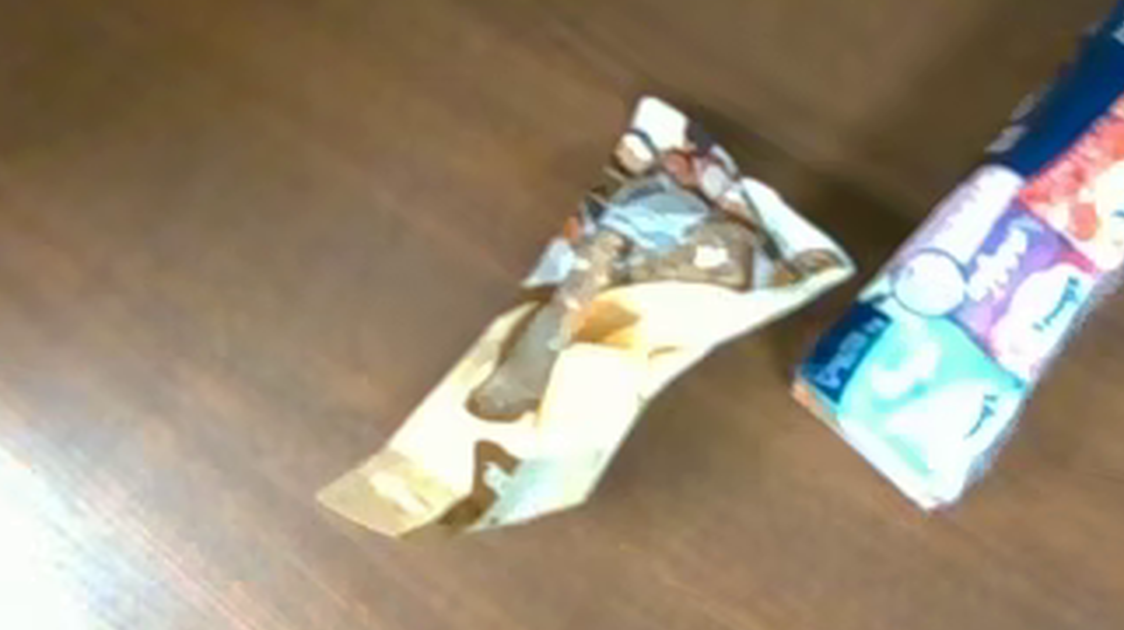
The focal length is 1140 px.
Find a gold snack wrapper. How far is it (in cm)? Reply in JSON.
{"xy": [681, 260], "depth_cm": 44.3}
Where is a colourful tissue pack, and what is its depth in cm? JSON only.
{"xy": [929, 358], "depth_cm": 41.4}
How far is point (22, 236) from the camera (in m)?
0.531
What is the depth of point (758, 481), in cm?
46.6
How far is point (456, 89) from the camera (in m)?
0.533
